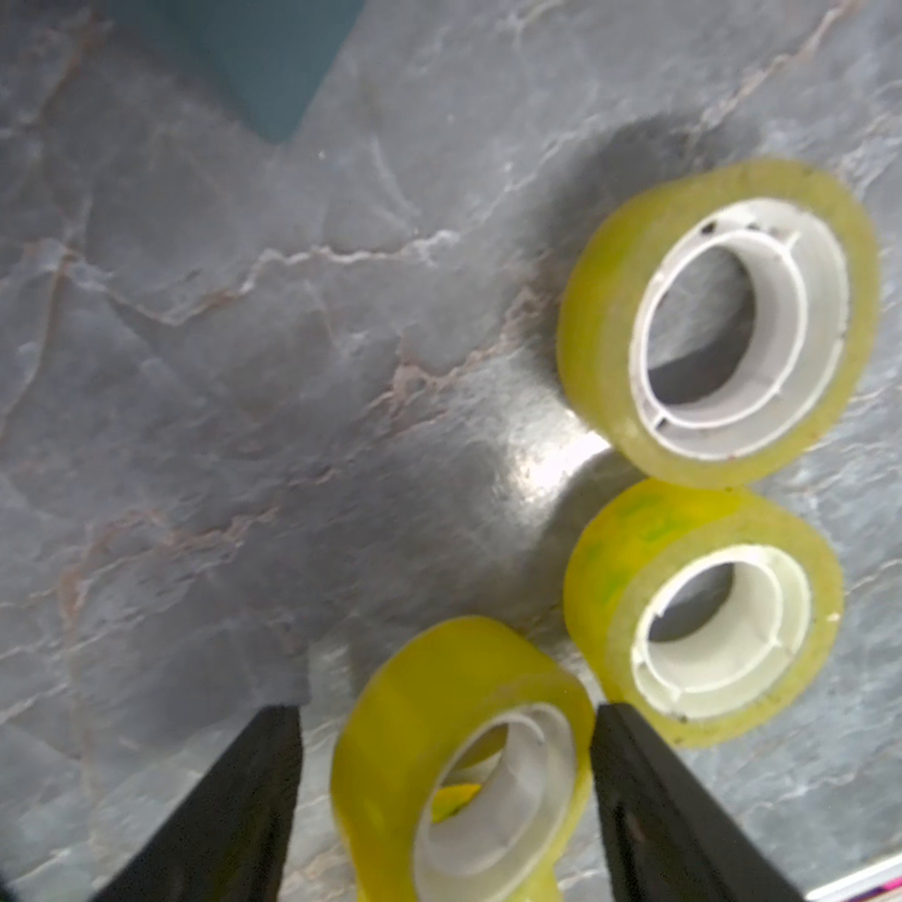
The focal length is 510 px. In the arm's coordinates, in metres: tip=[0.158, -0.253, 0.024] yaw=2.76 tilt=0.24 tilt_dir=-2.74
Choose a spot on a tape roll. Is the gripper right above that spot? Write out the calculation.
Tape roll: at (451, 749)
Spot straight below the gripper: (437, 730)
Gap right in the picture ≈ 0.000 m
Gap up in the picture ≈ 0.010 m (measured parallel to the ground, though from here the point appears below the landing spot)
Picture right, in the arm's axes = (cos(yaw), sin(yaw)) = (cos(2.76), sin(2.76)) = (-0.928, 0.372)
Picture up, in the arm's axes = (-sin(yaw), cos(yaw)) = (-0.372, -0.928)
Move = gap right × picture right + gap up × picture up = 0.000 × (-0.928, 0.372) + 0.010 × (-0.372, -0.928) = (-0.004, -0.009) m
Target = tip + move = (0.158, -0.253) + (-0.004, -0.009) = (0.154, -0.262) m
Distance to move = √((-0.004)² + (-0.009)²) = 0.010 m
Lined up (within 0.02 m)? 0.010 < 0.02, so yes
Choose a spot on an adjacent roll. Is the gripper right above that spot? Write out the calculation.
Adjacent roll: at (705, 608)
Spot straight below the gripper: (437, 730)
Gap right in the picture ≈ 0.061 m
Gap up in the picture ≈ 0.011 m
Picture right, in the arm's axes = (cos(yaw), sin(yaw)) = (cos(2.76), sin(2.76)) = (-0.928, 0.372)
Picture up, in the arm's axes = (-sin(yaw), cos(yaw)) = (-0.372, -0.928)
Move = gap right × picture right + gap up × picture up = 0.061 × (-0.928, 0.372) + 0.011 × (-0.372, -0.928) = (-0.061, 0.012) m
Target = tip + move = (0.158, -0.253) + (-0.061, 0.012) = (0.097, -0.241) m
Distance to move = √((-0.061)² + 0.012²) = 0.062 m
Lined up (within 0.02 m)? 0.062 ≥ 0.02, so no
